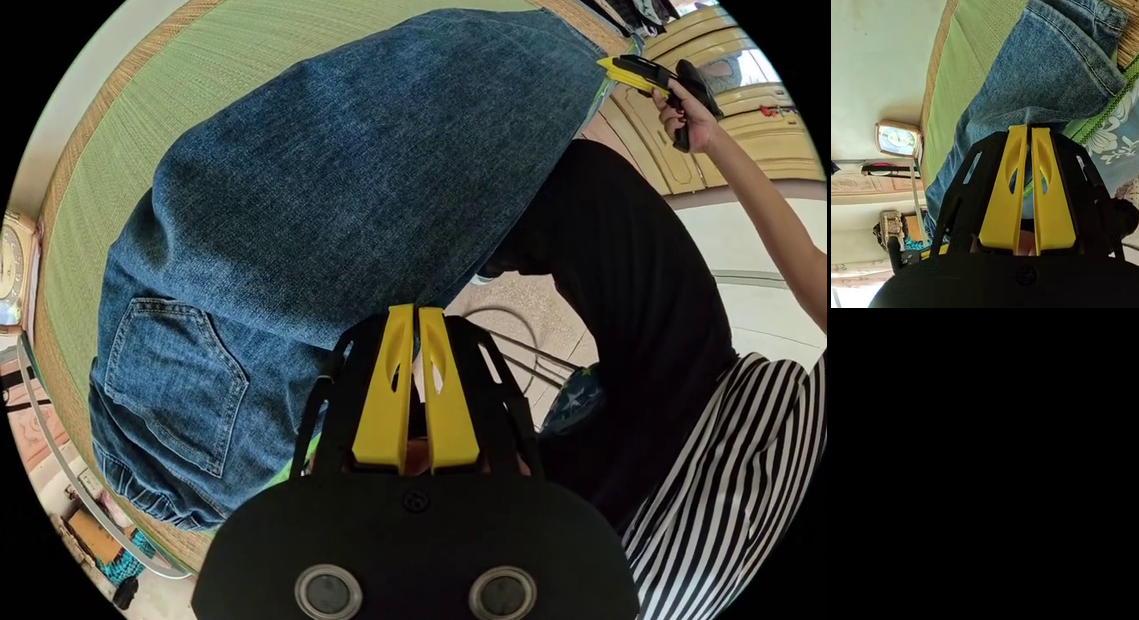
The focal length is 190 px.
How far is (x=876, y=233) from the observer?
8.899ft

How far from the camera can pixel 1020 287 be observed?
0.150 ft

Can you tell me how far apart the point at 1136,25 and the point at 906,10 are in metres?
1.083

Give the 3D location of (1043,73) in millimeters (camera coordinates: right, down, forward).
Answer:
(68, -96, 200)

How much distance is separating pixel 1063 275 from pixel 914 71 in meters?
1.282

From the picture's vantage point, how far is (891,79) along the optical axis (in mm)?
1094

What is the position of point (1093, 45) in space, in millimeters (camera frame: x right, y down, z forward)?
(92, -96, 127)

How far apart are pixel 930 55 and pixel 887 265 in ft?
11.336

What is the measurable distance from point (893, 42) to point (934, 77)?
0.341 metres

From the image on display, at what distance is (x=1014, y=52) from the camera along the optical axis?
245 millimetres

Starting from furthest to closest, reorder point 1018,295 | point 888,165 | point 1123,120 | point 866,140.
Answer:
1. point 888,165
2. point 866,140
3. point 1123,120
4. point 1018,295

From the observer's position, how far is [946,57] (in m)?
0.717

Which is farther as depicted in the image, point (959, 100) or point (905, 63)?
point (905, 63)

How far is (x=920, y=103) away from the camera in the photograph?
4.296 feet

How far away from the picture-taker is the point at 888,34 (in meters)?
0.848

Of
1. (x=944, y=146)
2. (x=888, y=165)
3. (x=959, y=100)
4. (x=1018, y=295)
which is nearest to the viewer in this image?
(x=1018, y=295)

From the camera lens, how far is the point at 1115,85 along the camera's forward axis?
12.1 centimetres

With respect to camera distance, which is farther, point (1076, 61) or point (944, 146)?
point (944, 146)

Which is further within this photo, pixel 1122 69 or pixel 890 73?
pixel 890 73

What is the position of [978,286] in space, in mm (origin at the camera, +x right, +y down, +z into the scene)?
(-4, 39, 48)

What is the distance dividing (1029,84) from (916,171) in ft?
5.161

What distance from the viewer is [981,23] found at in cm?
39.2

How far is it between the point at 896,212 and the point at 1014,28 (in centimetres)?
300.8
